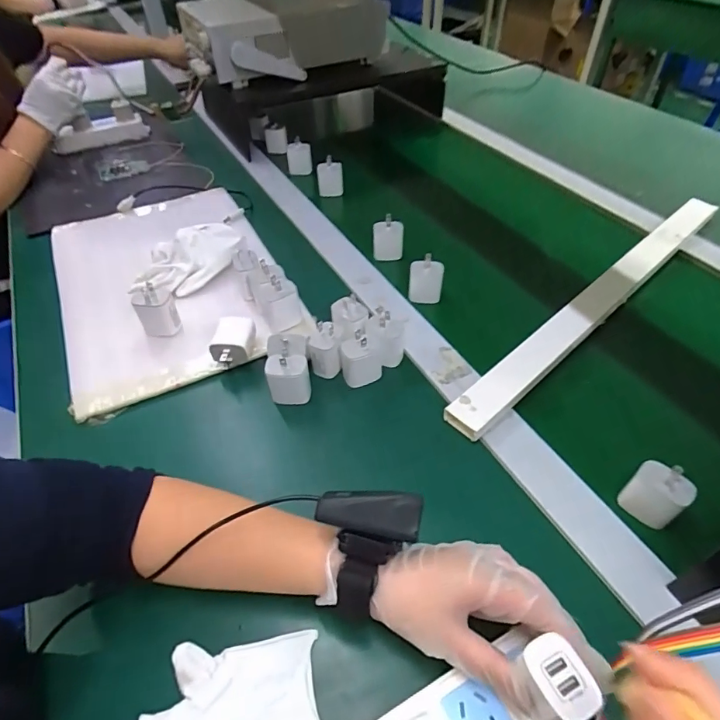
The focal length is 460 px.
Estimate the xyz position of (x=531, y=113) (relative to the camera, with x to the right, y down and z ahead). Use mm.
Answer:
(460, -660, 1231)

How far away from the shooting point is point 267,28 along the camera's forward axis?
0.824 metres

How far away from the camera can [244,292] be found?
0.583 meters

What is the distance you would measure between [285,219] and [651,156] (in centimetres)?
107.7

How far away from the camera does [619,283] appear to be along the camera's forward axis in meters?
0.572

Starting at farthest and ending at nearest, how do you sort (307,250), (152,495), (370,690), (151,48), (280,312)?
(151,48)
(307,250)
(280,312)
(152,495)
(370,690)

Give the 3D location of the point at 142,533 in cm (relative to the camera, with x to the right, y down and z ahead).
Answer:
(-15.8, 12.6, 33.4)

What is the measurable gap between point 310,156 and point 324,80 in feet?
0.546

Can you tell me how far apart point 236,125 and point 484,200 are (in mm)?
528

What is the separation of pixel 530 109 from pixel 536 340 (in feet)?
3.266

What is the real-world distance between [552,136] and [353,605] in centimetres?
133.3

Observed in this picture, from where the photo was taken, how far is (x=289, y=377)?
0.455 meters

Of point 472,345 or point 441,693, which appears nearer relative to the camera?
point 441,693

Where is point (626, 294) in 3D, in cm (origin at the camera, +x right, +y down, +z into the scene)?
(32.7, -8.0, 56.4)

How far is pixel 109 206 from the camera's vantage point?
711 mm

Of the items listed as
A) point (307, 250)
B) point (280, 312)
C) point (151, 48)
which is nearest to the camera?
point (280, 312)

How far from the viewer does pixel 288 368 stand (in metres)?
0.451

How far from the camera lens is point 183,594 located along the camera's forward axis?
1.143 feet

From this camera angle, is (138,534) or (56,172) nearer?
(138,534)

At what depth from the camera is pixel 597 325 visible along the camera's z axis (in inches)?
20.95

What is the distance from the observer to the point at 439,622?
28.6cm

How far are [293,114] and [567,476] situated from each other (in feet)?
3.005

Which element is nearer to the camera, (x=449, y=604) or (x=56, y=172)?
(x=449, y=604)
